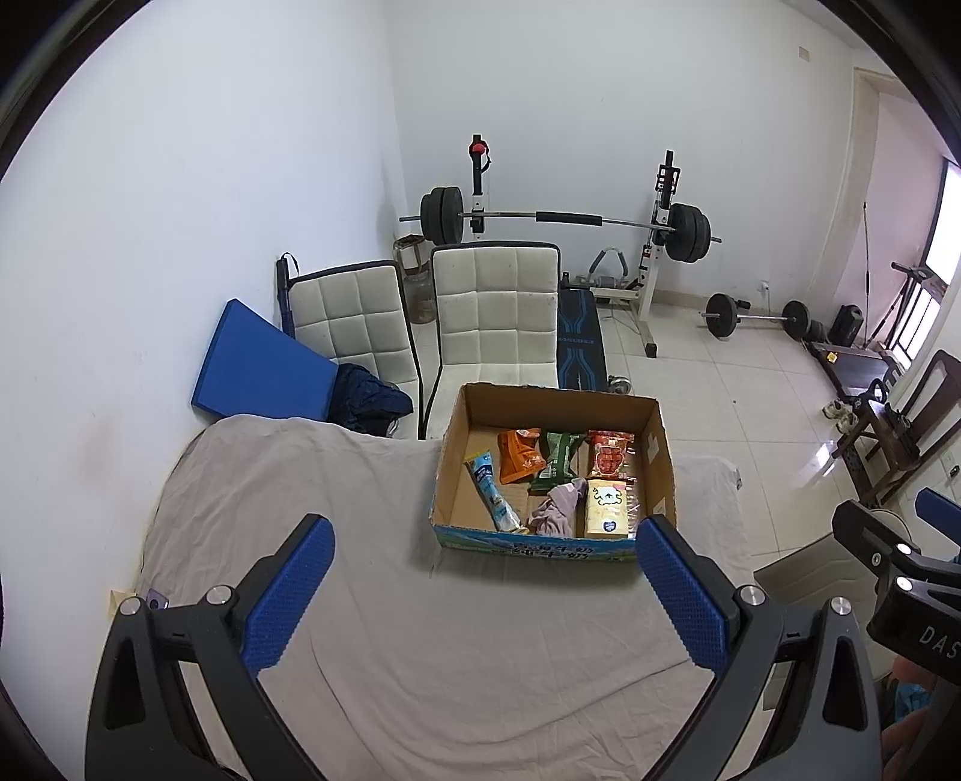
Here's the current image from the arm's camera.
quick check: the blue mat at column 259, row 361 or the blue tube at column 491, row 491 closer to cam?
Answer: blue tube
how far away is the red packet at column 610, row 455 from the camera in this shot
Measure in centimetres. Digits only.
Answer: 58.4
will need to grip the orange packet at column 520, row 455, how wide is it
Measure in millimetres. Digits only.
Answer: 71
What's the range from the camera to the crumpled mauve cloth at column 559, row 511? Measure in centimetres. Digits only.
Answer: 52.1
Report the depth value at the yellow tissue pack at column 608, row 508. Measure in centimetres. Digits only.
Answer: 50.5
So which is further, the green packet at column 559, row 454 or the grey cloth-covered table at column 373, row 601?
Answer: green packet
